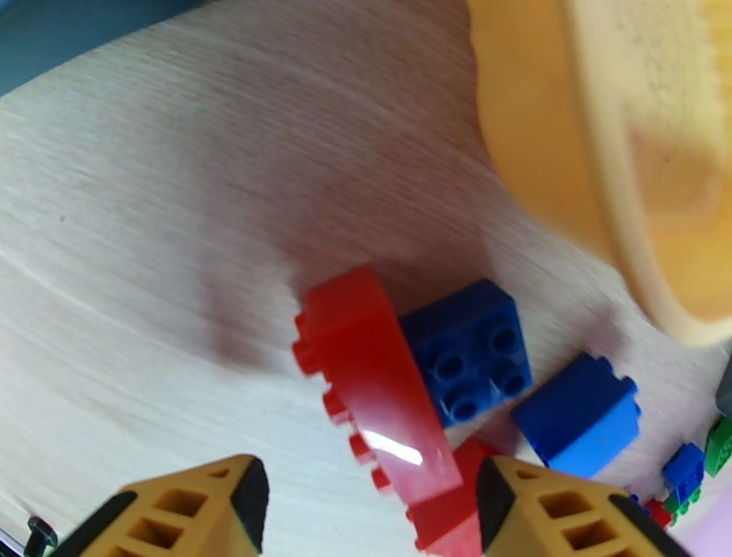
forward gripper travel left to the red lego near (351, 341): 9 millimeters
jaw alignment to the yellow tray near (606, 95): right by 28 millimeters, then up by 89 millimeters
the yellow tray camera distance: 37 millimeters
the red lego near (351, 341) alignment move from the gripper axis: left by 6 millimeters, then up by 37 millimeters
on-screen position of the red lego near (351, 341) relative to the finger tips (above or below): above
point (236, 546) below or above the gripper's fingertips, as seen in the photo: below
